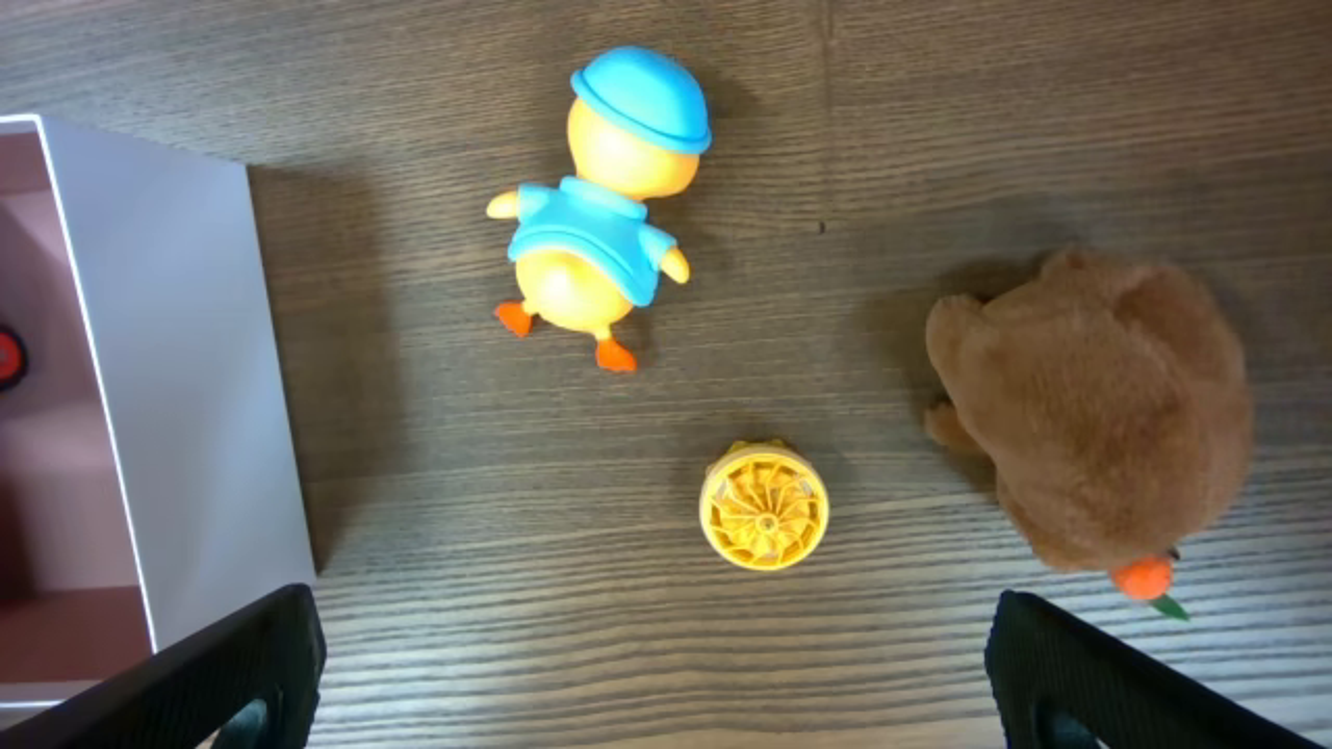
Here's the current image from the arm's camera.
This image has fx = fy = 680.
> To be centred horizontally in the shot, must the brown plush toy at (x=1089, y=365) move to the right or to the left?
Left.
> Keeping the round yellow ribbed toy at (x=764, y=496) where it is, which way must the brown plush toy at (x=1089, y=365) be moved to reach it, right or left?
Left.
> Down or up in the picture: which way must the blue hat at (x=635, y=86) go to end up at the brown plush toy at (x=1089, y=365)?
Down.
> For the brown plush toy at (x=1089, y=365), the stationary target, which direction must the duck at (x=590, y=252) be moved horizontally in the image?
Right.
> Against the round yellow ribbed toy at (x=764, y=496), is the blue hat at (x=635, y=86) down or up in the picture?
Up.
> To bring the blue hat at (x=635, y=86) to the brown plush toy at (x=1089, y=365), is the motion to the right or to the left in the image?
Right.
